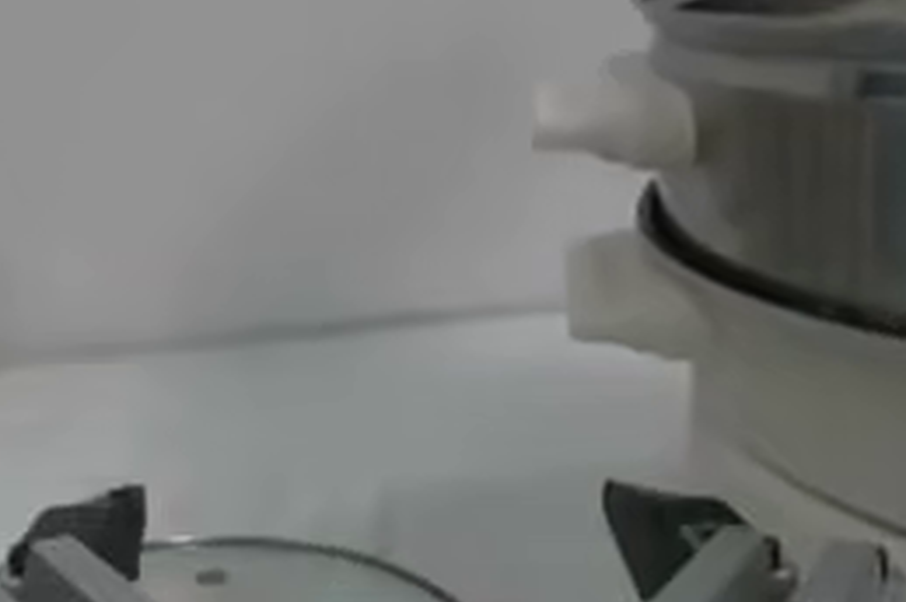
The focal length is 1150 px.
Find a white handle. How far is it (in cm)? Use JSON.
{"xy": [624, 113], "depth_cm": 31.9}
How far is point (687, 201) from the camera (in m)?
0.32
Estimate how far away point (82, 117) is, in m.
0.71
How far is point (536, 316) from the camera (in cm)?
69.6
